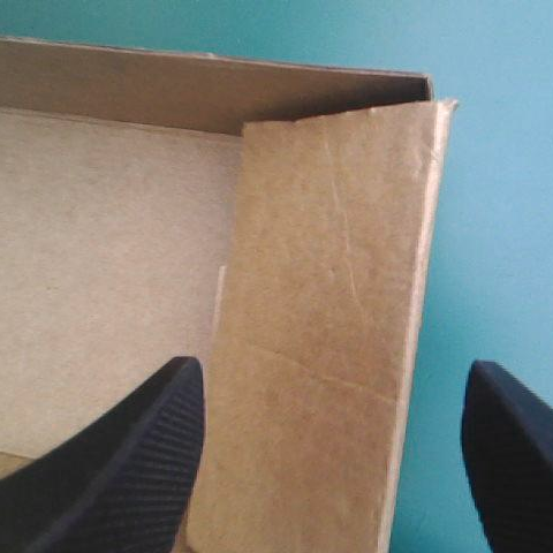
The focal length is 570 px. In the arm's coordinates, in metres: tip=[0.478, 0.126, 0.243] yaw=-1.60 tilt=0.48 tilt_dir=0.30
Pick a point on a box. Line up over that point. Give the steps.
Box: pixel (227, 198)
Spot straight below the gripper: (381, 348)
Gap right in the image ≈ -0.075 m
Gap up in the image ≈ 0.071 m
Image right, in the arm's axes = (cos(yaw), sin(yaw)) = (cos(-1.60), sin(-1.60)) = (-0.029, -1.000)
Image up, in the arm's axes = (-sin(yaw), cos(yaw)) = (1.000, -0.029)
Move = gap right * image right + gap up * image up = -0.075 * (-0.029, -1.000) + 0.071 * (1.000, -0.029) = (0.073, 0.073) m
Target = tip + move = (0.478, 0.126) + (0.073, 0.073) = (0.551, 0.199) m
Length of the move = sqrt(0.073^2 + 0.073^2) = 0.103 m
Lined up already (within 0.02 m)? 0.103 >= 0.02, so no
